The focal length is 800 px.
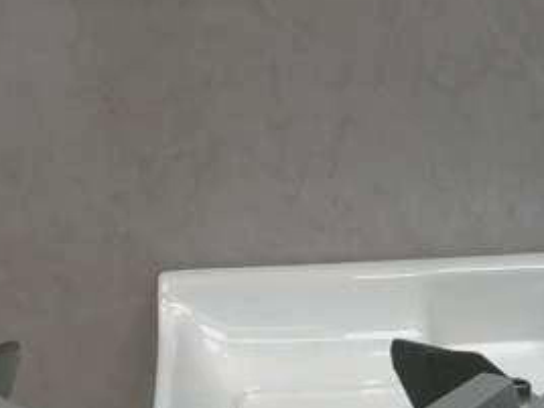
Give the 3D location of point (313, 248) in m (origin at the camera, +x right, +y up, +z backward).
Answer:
(0.033, -0.036, -0.670)

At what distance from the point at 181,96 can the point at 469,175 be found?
0.783ft

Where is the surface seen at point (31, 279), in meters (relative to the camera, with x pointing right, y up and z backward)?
(-0.202, -0.064, -0.656)

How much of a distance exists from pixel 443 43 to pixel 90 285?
34.2 cm

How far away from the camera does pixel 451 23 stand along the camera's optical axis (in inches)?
24.32

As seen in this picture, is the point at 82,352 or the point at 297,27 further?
the point at 82,352

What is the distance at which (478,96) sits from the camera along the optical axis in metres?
0.640

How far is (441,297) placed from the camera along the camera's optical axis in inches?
26.11

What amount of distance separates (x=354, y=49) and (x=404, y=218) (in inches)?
5.74

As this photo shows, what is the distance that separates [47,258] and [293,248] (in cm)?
20.4

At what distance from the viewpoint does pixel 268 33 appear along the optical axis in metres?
0.605

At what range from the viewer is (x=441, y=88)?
0.634 m

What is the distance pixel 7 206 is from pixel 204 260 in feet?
0.552

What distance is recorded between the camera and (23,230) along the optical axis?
640mm

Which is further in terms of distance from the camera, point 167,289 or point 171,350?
point 167,289

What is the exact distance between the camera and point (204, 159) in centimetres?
63.4

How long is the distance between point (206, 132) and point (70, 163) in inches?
4.39

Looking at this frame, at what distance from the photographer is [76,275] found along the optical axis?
0.658 metres

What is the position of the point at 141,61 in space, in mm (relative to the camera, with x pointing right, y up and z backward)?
(-101, 109, -602)

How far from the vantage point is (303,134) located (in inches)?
25.01
